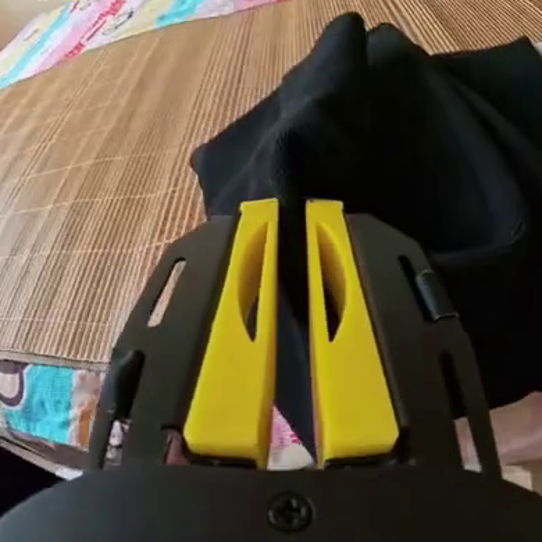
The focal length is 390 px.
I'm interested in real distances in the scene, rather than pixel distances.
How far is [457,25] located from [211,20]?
714mm

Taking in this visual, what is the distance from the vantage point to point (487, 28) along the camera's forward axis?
638mm

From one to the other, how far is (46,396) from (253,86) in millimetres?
641

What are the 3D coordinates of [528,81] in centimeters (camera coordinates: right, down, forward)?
(29.5, -20.8, 34.8)

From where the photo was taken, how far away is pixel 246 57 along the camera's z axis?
799mm

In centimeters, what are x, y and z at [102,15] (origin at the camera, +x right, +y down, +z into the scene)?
(-77.3, -109.7, 139.6)

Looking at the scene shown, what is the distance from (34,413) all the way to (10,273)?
0.253 m

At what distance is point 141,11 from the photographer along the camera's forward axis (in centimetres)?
123.9

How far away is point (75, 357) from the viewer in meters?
0.445

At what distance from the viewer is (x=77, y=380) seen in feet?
1.412

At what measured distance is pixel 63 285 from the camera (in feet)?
1.703

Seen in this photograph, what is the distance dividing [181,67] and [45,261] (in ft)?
1.893

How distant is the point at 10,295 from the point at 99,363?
0.236m

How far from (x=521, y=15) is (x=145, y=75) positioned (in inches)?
36.22

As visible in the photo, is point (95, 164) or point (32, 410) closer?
point (32, 410)

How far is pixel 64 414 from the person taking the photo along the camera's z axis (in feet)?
1.372

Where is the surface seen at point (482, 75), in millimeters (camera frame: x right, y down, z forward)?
(252, -225, 379)

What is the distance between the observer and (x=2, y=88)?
4.076ft

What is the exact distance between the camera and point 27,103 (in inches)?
40.23
